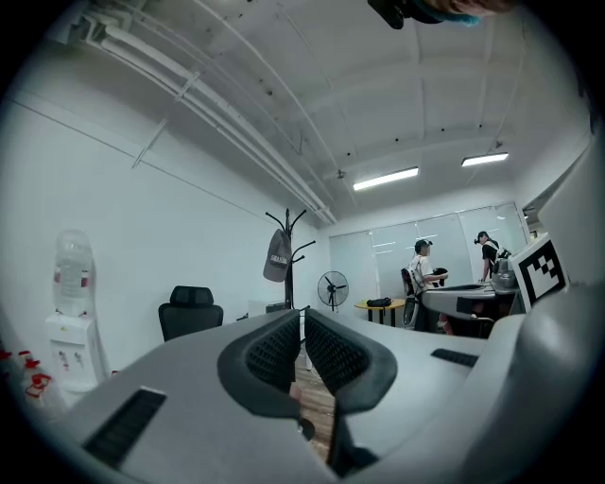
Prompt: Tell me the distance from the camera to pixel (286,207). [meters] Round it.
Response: Approximately 3.0 m

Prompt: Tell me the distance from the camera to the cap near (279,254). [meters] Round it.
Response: Approximately 0.8 m

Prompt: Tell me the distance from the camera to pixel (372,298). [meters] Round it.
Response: Approximately 3.1 m

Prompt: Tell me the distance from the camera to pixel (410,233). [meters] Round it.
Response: Approximately 3.0 m

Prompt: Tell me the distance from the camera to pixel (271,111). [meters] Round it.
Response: Approximately 2.0 m

